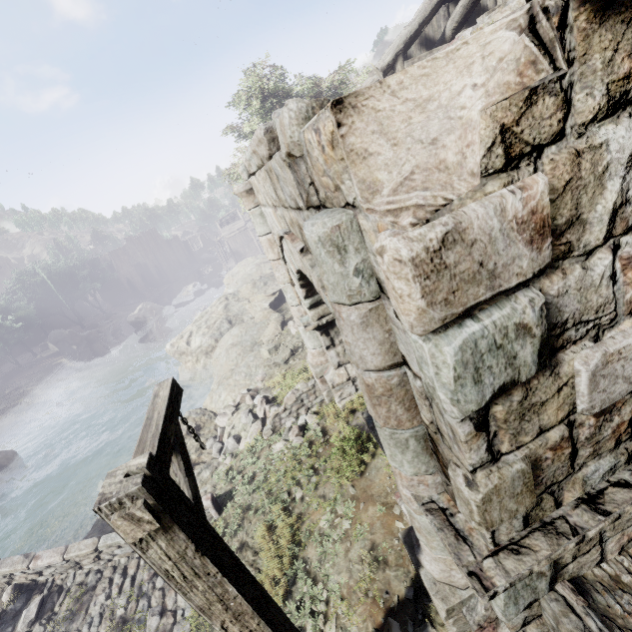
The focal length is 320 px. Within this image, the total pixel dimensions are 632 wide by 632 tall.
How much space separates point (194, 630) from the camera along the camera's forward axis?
6.12 metres

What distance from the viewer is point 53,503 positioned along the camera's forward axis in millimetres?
14624

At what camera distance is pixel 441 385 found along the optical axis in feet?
5.98

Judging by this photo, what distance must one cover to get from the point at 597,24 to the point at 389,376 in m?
2.21

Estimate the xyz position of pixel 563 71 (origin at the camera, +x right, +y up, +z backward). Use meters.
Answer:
(1.13, 1.12, -1.46)

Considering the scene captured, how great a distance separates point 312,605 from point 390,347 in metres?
5.40

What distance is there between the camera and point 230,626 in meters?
2.36

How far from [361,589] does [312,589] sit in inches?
40.1

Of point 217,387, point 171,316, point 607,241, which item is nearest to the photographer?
point 607,241

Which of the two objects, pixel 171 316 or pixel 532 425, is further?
pixel 171 316

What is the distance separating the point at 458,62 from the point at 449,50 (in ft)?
0.37

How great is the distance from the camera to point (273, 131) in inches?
139

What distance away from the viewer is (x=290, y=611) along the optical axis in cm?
554

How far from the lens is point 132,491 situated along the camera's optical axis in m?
1.81

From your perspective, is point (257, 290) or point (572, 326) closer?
point (572, 326)

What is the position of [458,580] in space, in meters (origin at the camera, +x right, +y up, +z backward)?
(1.61, -2.99, -3.62)

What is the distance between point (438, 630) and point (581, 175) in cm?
532

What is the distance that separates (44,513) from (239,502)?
487 inches

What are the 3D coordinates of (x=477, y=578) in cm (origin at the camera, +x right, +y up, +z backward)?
(125, -203, -248)

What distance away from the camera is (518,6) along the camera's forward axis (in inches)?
105

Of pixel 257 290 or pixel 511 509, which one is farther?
pixel 257 290

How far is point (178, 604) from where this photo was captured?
6892mm

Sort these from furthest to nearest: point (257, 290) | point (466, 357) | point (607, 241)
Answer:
point (257, 290), point (607, 241), point (466, 357)
